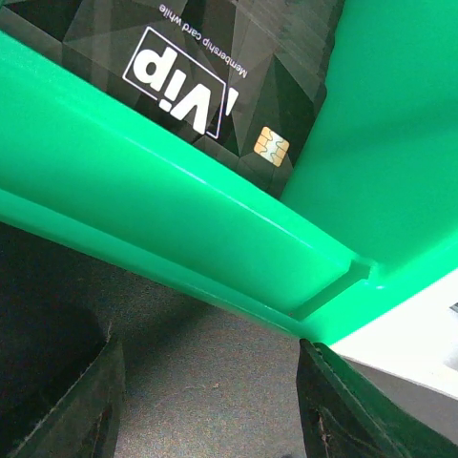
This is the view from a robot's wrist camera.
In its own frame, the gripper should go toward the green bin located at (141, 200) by 1 centimeter left and 5 centimeters up.
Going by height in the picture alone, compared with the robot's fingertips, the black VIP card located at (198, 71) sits higher.
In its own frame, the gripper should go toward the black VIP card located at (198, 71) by 0 centimeters left and 7 centimeters up.
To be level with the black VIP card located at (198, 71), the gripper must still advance 3 centimeters.
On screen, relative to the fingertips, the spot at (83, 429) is lower.
